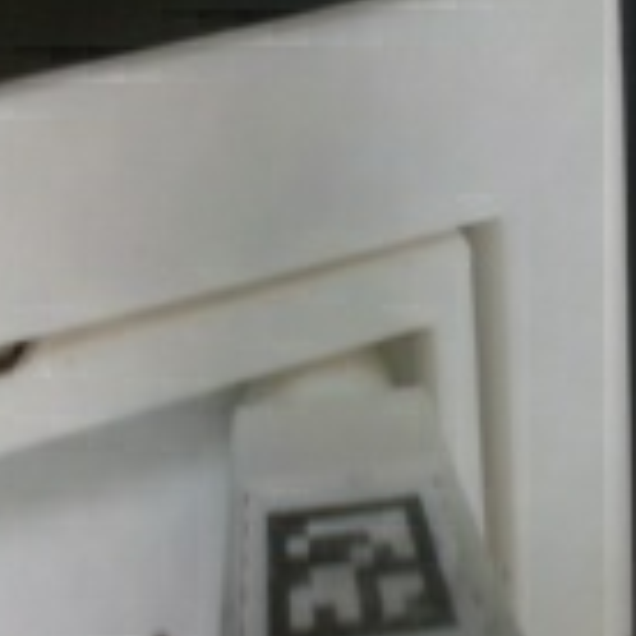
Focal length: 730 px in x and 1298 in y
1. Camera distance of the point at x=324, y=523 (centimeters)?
8.1
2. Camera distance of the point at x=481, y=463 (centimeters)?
11.5
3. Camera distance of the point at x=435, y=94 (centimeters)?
10.5
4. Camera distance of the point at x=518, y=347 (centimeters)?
11.2
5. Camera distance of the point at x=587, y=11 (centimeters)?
10.5
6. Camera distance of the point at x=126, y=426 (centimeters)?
13.5
